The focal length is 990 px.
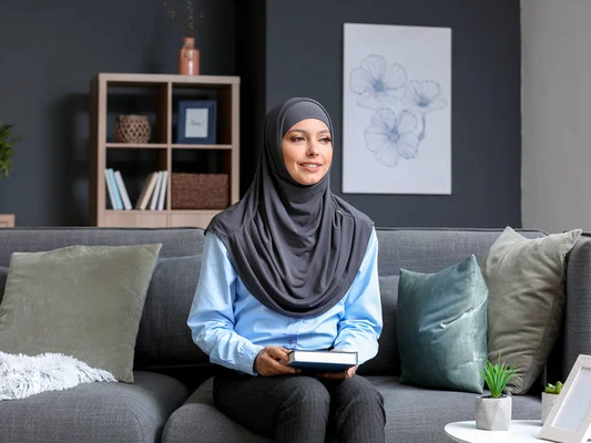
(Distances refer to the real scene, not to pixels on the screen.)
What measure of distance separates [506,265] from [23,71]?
13.2ft

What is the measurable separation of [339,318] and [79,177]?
3717 mm

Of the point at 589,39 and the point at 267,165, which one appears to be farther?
the point at 589,39

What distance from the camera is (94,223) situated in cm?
570

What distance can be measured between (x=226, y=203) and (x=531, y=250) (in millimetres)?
3062

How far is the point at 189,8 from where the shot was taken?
6137 mm

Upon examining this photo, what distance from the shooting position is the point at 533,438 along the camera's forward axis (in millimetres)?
2121

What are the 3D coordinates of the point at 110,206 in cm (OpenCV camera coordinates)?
(-116, -9, 620)

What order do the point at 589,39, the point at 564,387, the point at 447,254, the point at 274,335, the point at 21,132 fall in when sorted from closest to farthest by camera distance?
the point at 564,387 < the point at 274,335 < the point at 447,254 < the point at 589,39 < the point at 21,132

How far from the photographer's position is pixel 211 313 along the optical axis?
2608 millimetres

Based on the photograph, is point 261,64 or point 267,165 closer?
point 267,165

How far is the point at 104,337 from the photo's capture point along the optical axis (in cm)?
293

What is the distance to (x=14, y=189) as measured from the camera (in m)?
6.06

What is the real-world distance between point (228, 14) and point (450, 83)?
58.7 inches

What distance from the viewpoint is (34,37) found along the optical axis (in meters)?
6.08

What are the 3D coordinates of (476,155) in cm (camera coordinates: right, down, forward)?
(107, -39, 587)

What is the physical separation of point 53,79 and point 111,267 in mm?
3345

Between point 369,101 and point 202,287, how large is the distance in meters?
3.26

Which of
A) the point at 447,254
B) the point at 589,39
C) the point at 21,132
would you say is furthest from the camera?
the point at 21,132

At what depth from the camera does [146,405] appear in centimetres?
263

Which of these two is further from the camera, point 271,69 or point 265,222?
point 271,69

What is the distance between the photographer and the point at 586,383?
6.97ft

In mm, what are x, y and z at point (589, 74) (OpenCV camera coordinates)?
(1488, -744, 5019)
